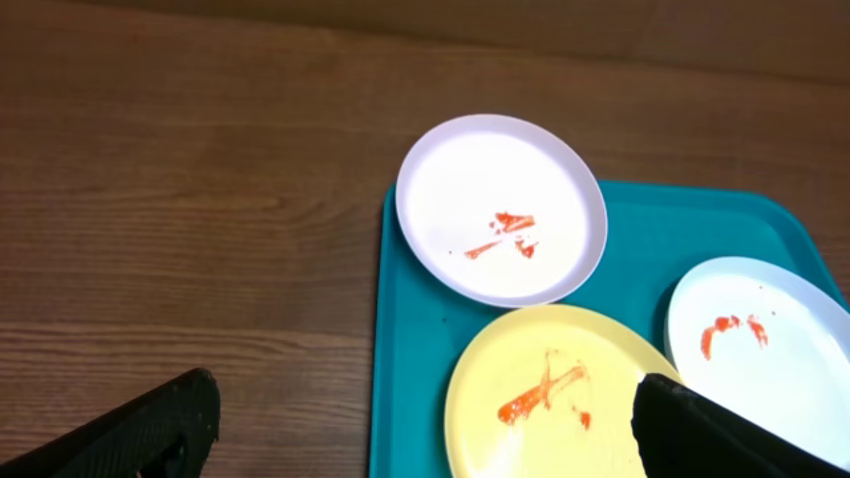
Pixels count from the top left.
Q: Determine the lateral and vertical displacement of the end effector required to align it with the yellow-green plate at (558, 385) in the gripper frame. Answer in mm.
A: The alignment correction needed for the yellow-green plate at (558, 385) in the gripper's frame is 98 mm to the right and 165 mm down.
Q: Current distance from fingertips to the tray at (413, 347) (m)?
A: The gap between the jaw tips and the tray at (413, 347) is about 0.237 m.
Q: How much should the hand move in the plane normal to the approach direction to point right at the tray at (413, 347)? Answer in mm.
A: To line the gripper up with the tray at (413, 347) in its own frame, it should move 9 mm to the left and 144 mm down.
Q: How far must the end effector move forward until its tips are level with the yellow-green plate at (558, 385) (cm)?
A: The along-axis distance from the fingertips to the yellow-green plate at (558, 385) works out to 16.8 cm.
